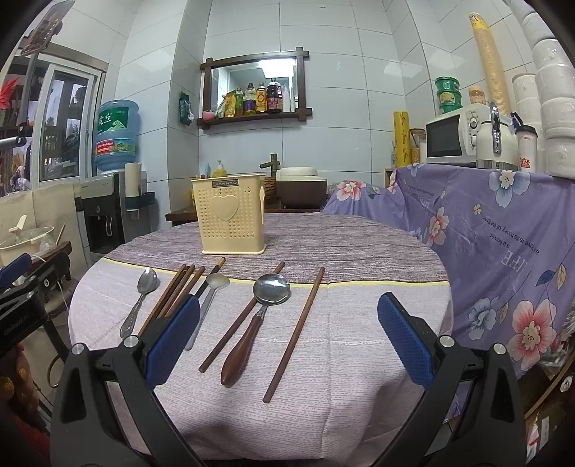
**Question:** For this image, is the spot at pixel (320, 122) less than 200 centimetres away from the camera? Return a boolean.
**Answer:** True

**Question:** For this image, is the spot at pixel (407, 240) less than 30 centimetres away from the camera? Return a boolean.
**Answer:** False

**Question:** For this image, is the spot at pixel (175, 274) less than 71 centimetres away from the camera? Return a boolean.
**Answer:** True

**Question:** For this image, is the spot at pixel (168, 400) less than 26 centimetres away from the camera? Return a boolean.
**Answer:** True

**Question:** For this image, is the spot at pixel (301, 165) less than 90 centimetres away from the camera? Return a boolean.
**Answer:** False

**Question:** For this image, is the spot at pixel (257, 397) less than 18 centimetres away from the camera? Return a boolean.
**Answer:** True

